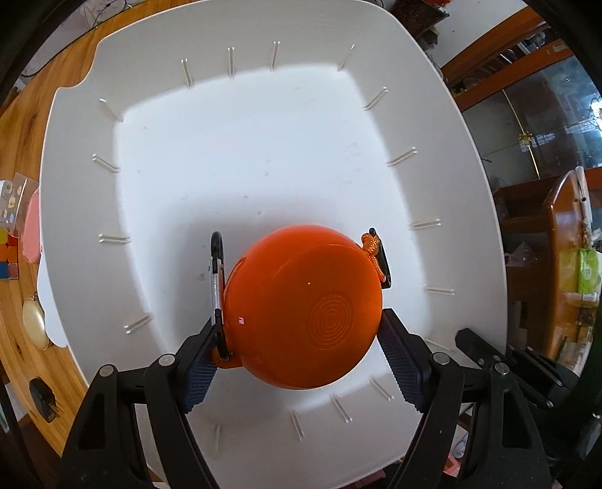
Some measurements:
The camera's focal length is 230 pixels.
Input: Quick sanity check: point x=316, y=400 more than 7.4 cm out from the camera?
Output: yes
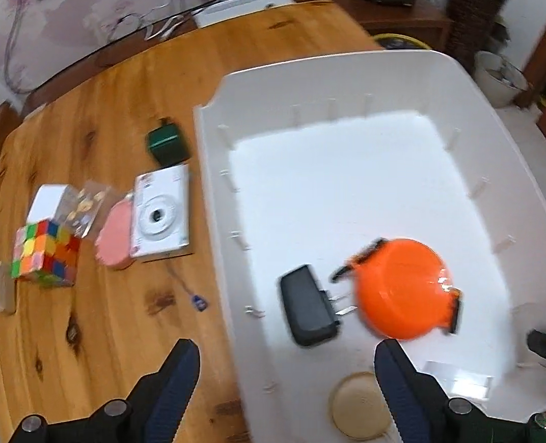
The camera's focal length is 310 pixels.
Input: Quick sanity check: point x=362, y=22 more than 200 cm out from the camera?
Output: no
